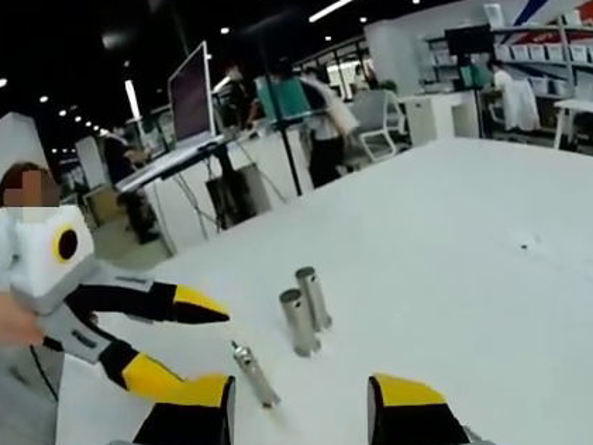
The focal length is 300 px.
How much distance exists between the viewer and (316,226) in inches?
20.08

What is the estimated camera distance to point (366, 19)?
190.92 inches

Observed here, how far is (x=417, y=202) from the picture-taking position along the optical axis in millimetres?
500

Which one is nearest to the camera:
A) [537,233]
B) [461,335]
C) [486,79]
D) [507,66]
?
[461,335]

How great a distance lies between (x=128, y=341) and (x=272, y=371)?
0.707ft

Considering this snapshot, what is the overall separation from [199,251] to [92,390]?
33.0cm

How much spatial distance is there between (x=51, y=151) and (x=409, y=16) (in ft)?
22.53

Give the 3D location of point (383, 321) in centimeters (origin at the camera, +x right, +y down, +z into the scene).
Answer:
(8.5, 9.4, 26.7)

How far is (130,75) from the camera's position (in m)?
3.99

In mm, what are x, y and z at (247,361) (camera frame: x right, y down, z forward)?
(-33, 94, 185)

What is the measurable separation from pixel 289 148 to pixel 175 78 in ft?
3.69

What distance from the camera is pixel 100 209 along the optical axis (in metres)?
3.98

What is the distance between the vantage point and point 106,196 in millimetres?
3944

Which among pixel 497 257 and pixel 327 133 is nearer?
pixel 497 257

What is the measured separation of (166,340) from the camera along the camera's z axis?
0.32 m

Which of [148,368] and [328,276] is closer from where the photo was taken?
[148,368]

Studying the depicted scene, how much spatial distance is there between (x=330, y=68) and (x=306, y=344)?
5722 millimetres

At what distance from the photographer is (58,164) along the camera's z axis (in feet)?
11.81

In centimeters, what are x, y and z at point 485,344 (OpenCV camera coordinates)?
(16.2, 9.9, 20.1)

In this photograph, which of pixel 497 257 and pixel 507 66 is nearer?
pixel 497 257

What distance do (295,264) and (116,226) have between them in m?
4.54

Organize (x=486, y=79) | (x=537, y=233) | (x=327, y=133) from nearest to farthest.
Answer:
1. (x=537, y=233)
2. (x=327, y=133)
3. (x=486, y=79)

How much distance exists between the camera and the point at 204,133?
2.196ft
